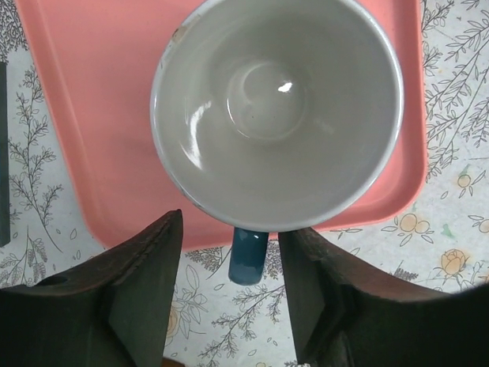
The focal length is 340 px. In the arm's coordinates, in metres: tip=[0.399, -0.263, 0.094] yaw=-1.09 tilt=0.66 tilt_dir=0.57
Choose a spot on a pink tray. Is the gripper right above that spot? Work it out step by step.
Pink tray: pixel (99, 30)
Going straight down, the gripper lands at: (239, 183)
Gap right in the picture ≈ -0.086 m
Gap up in the picture ≈ 0.095 m
Picture right, in the arm's axes = (cos(yaw), sin(yaw)) = (cos(-1.09), sin(-1.09)) = (0.462, -0.887)
Picture up, in the arm's axes = (-sin(yaw), cos(yaw)) = (0.887, 0.462)
Move = gap right · picture right + gap up · picture up = -0.086 · (0.462, -0.887) + 0.095 · (0.887, 0.462) = (0.045, 0.120) m
New position = tip + move = (0.399, -0.263) + (0.045, 0.120) = (0.444, -0.143) m
Distance to move = √(0.045² + 0.120²) = 0.128 m
Lined up (within 0.02 m)? 0.128 ≥ 0.02, so no
